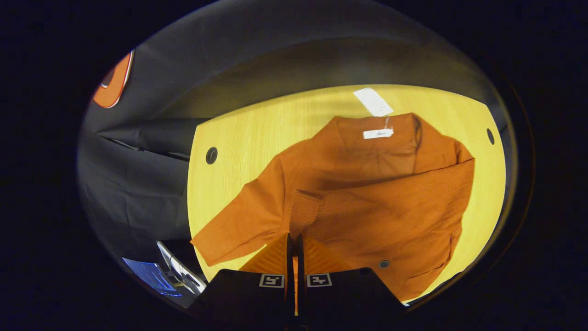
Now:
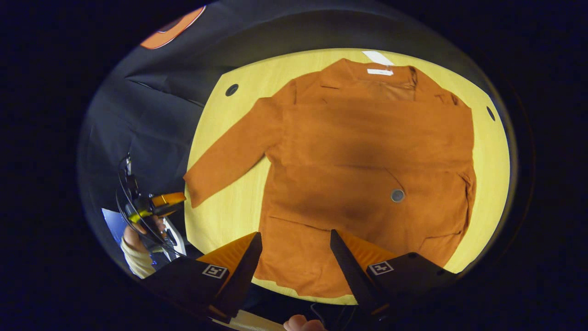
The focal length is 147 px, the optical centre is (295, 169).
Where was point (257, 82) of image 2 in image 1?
[237, 147]
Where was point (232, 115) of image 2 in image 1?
[221, 190]
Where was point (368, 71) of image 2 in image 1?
[365, 134]
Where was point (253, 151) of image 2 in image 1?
[254, 236]
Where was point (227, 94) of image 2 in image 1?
[207, 160]
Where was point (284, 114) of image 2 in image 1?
[275, 207]
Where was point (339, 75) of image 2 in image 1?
[331, 149]
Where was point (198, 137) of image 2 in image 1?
[192, 205]
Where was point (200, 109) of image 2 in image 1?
[184, 167]
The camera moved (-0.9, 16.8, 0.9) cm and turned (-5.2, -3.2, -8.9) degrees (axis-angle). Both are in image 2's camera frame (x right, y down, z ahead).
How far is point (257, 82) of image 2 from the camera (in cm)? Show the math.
Same point in image 1: (237, 147)
Lens distortion: too large to triangulate
Depth ≈ 34.4 cm
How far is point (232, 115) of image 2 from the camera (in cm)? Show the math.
Same point in image 1: (221, 190)
Lens distortion: too large to triangulate
Depth ≈ 35.3 cm
